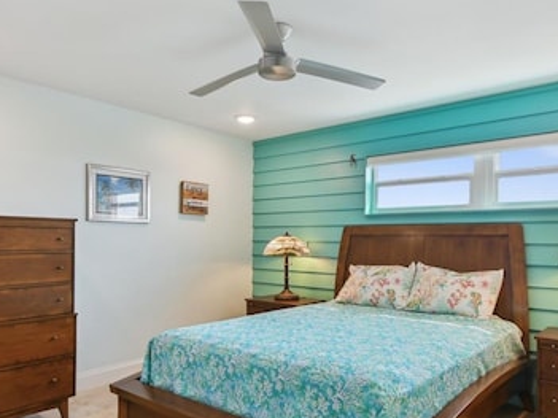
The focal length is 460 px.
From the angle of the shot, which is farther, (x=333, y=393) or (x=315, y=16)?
(x=315, y=16)

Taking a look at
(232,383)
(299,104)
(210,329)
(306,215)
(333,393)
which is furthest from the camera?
(306,215)

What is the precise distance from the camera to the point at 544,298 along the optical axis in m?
3.53

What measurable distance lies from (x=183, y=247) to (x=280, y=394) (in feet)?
9.54

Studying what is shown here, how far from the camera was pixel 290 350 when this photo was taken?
2.38 metres

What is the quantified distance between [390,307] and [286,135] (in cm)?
242

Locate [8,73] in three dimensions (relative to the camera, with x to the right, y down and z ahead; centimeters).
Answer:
(-203, -101, 355)

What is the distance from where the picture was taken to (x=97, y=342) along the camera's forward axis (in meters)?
4.05

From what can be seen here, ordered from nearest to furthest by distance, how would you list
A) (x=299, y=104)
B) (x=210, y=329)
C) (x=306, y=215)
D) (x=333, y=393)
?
(x=333, y=393) → (x=210, y=329) → (x=299, y=104) → (x=306, y=215)

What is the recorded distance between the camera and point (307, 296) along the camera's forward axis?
200 inches

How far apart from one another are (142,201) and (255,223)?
161cm

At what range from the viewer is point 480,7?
249 centimetres

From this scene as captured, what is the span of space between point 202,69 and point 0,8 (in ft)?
4.12

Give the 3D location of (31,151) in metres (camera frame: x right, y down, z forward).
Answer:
(-1.99, -0.45, 3.75)

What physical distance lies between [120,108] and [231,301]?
242 centimetres

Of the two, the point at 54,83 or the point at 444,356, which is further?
the point at 54,83

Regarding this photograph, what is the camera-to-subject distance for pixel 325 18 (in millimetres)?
2614

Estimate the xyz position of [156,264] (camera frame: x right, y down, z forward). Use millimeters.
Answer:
(-1220, 564, 4586)

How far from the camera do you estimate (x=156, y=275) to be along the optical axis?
180 inches

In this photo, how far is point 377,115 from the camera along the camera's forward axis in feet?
15.0

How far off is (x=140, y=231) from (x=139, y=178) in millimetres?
503

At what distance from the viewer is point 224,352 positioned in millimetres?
2463

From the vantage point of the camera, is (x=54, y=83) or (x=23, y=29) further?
(x=54, y=83)
